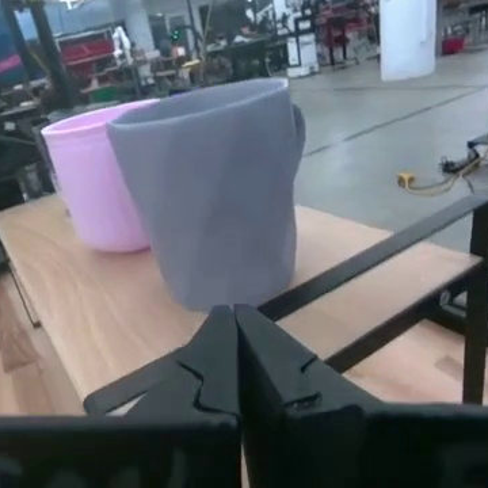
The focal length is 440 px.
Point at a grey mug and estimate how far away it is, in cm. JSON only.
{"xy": [206, 147], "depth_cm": 17.5}
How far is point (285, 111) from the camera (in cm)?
18.5
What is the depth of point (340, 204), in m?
2.818
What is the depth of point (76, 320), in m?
0.242
